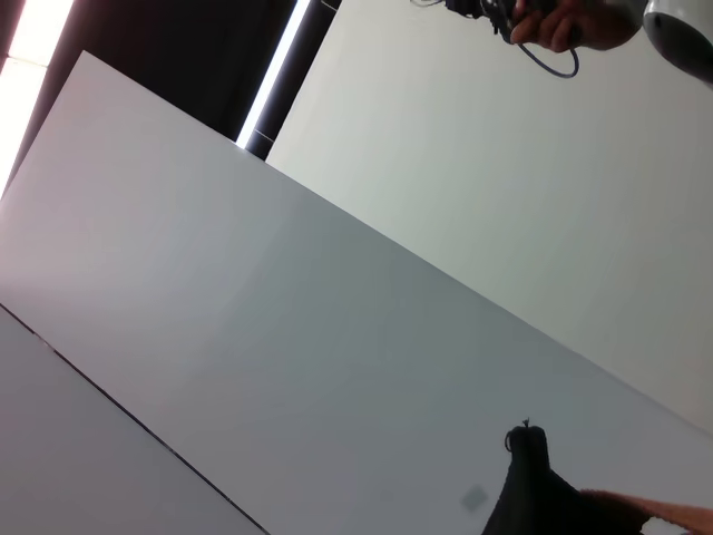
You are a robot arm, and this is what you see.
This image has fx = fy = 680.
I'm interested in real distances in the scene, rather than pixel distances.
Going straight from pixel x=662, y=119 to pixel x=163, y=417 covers one hundred sixty-four centimetres.
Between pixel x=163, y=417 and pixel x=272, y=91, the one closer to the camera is pixel x=163, y=417.
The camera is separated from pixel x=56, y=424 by eighty-seven centimetres.
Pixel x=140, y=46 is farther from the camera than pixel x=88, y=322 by one hundred ninety-one centimetres.
